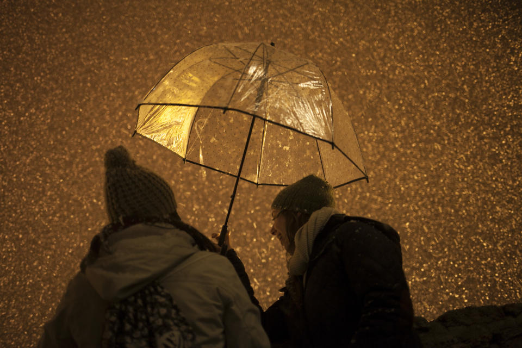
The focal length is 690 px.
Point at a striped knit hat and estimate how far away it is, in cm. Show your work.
Location: (134, 189)
Edge pixels: (105, 162), (166, 216)
Apparent size = sqrt((166 - 105)^2 + (216 - 162)^2) = 81 px
Actual size: about 25.1 cm
Distance from the camera = focal length * actual size / apparent size = 690 * 25.1 / 81 = 213.8 cm
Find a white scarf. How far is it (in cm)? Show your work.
Location: (308, 240)
Edge pixels: (290, 274), (325, 206)
Apparent size = sqrt((325 - 290)^2 + (274 - 206)^2) = 76 px
Actual size: about 27.0 cm
Distance from the camera = focal length * actual size / apparent size = 690 * 27.0 / 76 = 245.1 cm
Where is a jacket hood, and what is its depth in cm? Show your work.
Location: (137, 258)
Edge pixels: (89, 282), (187, 234)
Apparent size = sqrt((187 - 89)^2 + (282 - 234)^2) = 109 px
Actual size: about 31.6 cm
Distance from the camera = focal length * actual size / apparent size = 690 * 31.6 / 109 = 200.0 cm
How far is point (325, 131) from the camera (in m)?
2.487
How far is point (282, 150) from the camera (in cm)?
310.7
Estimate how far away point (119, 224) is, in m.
2.107
